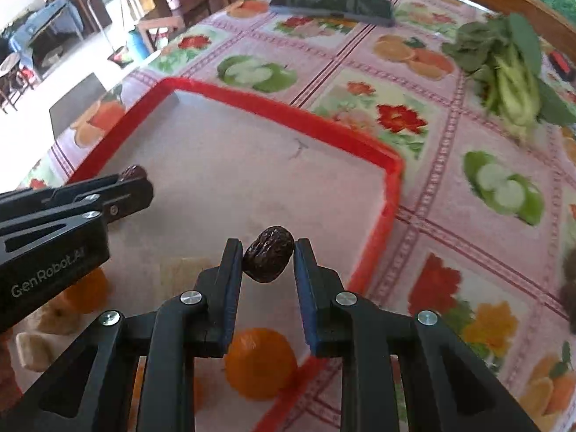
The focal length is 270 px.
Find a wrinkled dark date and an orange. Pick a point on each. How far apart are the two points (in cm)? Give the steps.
Wrinkled dark date: at (267, 256), depth ≈ 11.6 cm
Orange: at (260, 360), depth ≈ 9.3 cm
Difference across the image ≈ 4.0 cm
Depth difference = 11.6 − 9.3 = 2.3 cm
Total distance = √(difference across the image² + depth difference²) = √(4.0² + 2.3²) = 4.6 cm
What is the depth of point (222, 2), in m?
1.18
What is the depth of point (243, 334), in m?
0.11
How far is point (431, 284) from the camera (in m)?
0.12
